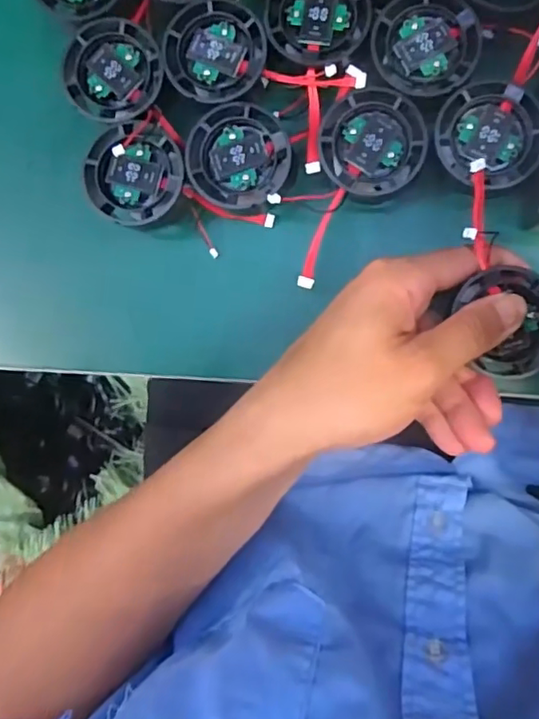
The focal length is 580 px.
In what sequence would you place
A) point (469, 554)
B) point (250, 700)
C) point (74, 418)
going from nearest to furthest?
point (250, 700) < point (469, 554) < point (74, 418)

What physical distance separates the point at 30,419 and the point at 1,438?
51mm

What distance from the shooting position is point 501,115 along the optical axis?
263mm

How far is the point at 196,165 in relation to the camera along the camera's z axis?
293mm

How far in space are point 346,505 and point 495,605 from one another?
99 millimetres

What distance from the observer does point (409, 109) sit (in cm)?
26.9

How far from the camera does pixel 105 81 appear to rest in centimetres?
29.5

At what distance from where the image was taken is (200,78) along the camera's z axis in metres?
0.288

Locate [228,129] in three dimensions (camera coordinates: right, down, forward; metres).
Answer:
(-0.020, -0.118, 0.290)

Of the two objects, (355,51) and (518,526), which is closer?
(355,51)

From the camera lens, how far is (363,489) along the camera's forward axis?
38.4 centimetres

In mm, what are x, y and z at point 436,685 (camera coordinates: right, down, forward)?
(76, 144, 276)

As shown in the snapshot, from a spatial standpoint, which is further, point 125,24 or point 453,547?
point 453,547

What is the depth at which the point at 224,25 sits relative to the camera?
0.283 metres

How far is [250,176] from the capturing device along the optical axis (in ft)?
0.945

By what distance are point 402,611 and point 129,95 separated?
303 mm

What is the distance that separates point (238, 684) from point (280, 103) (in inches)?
10.89

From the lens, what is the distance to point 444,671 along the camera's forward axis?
28.2 cm

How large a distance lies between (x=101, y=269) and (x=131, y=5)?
15.5cm

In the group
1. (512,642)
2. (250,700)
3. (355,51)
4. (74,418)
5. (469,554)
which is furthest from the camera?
(74,418)

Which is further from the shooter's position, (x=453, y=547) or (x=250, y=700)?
(x=453, y=547)

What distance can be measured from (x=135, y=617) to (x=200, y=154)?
22.4 cm

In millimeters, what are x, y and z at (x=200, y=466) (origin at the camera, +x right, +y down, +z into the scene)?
(-29, 45, 265)
